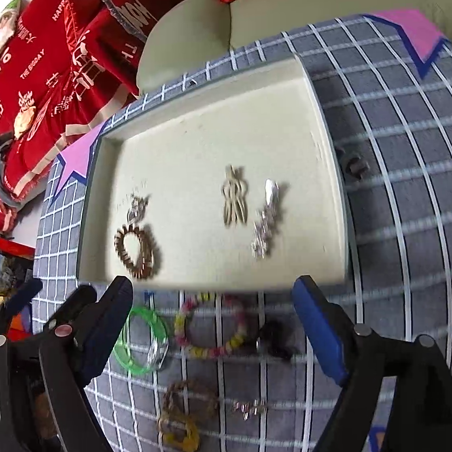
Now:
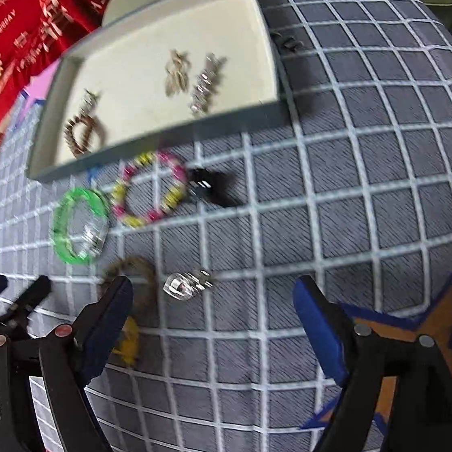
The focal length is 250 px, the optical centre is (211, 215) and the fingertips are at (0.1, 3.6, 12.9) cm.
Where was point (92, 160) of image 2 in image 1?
[151, 289]
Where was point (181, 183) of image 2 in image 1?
[244, 330]
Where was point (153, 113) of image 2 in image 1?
[212, 244]
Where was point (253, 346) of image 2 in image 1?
out of view
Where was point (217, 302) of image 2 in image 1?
[270, 422]
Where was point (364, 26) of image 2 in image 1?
[429, 133]
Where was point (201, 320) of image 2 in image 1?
[256, 432]
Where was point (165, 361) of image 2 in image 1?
out of view
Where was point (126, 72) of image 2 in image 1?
[175, 177]
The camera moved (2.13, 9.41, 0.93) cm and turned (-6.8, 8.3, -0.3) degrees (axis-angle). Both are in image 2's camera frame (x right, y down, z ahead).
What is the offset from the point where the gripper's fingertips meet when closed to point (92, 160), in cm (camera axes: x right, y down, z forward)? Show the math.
Match in image 1: (151, 289)
Lens distortion: too large to triangulate
Depth ~ 21.1 cm
Right of the camera ~ -11.1 cm
Down from the camera ~ -5.2 cm
Offset = (right, down, depth) - fingertips = (-11.1, -5.2, 21.1) - (0.1, 3.6, 12.9) = (-11.2, -8.8, 8.2) cm
Would closing now pinch that exact spot? no
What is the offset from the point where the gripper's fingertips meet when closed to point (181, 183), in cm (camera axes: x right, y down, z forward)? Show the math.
Match in image 1: (244, 330)
Lens distortion: too large to triangulate
Depth ~ 18.9 cm
Right of the camera = (x - centre x) * depth / focal length = (181 - 211) * 18.9 / 250 = -2.3 cm
Down from the camera = (y - centre y) * depth / focal length = (183 - 215) * 18.9 / 250 = -2.4 cm
Offset = (right, down, depth) - fingertips = (-2.3, -2.4, 18.9) - (0.1, 3.6, 12.9) = (-2.4, -6.0, 6.0) cm
Would closing now pinch that exact spot? no
